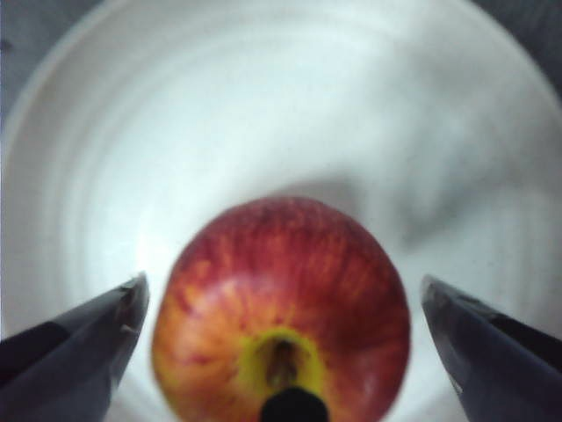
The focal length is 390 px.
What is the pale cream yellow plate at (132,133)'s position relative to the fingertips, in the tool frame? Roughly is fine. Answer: The pale cream yellow plate at (132,133) is 6 cm to the left, 5 cm up and 3 cm forward.
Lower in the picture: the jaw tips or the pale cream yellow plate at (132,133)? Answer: The jaw tips are lower in the picture.
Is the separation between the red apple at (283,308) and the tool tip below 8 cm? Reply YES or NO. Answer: YES.
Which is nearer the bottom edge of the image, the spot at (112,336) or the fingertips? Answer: The spot at (112,336) is nearer the bottom of the image than the fingertips.
